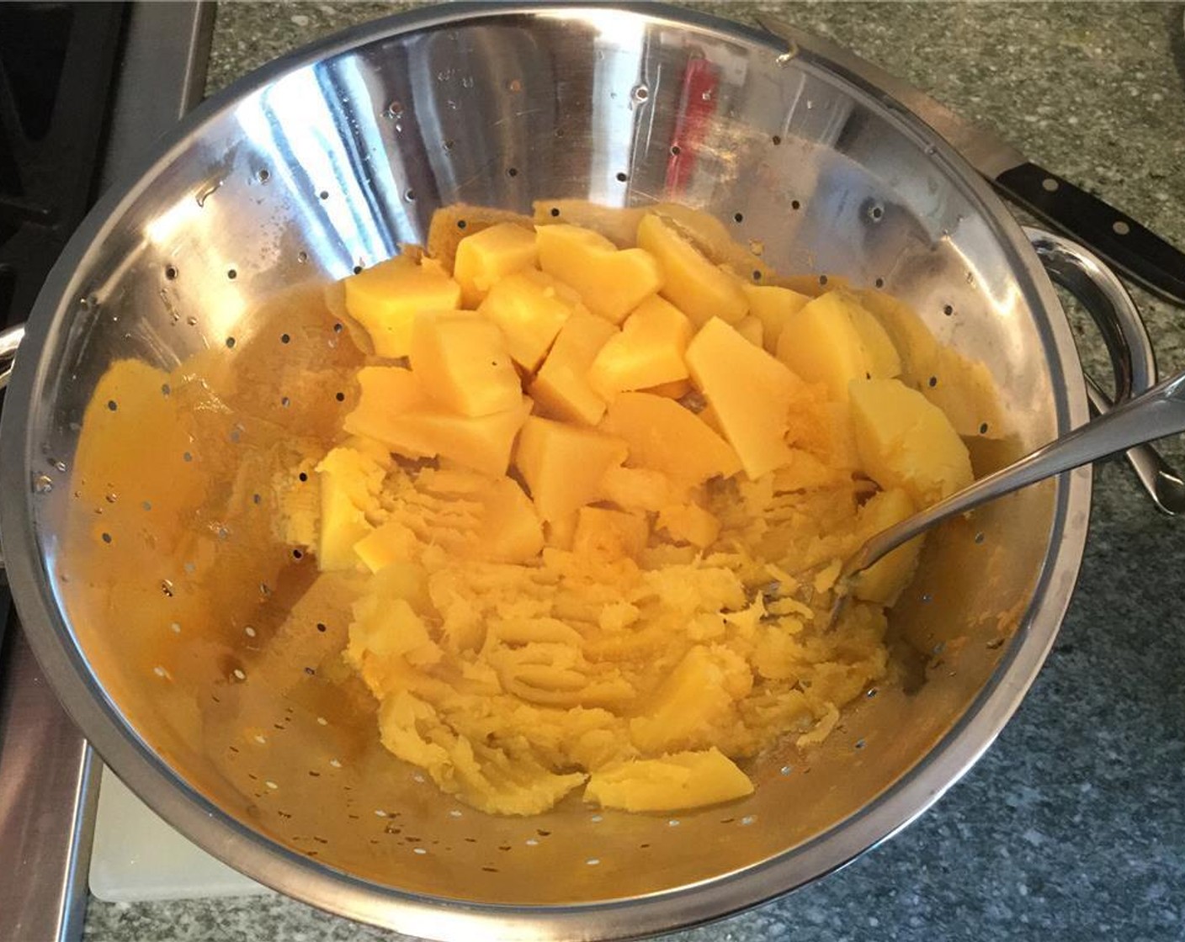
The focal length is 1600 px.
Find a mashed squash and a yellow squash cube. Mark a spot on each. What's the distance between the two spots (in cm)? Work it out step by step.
Mashed squash: at (618, 522), depth ≈ 48.8 cm
Yellow squash cube: at (447, 434), depth ≈ 48.8 cm
Difference in the image plane ≈ 5.9 cm
Depth difference = 48.8 - 48.8 = 0.0 cm
Distance = √(difference in the image plane² + depth difference²) = √(5.9² + 0.0²) = 5.9 cm
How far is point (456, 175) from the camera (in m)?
0.516
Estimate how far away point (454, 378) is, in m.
0.485
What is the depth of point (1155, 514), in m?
0.510
